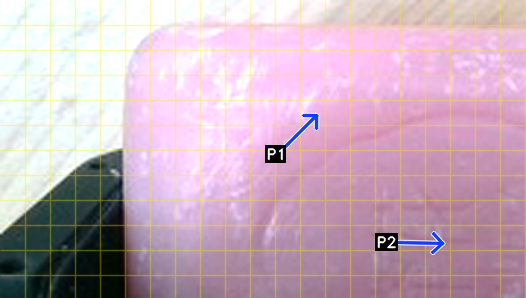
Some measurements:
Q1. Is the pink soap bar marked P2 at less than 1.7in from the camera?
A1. no

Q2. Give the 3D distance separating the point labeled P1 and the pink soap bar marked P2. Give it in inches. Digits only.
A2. 0.8

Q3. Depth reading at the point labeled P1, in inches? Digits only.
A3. 2.7

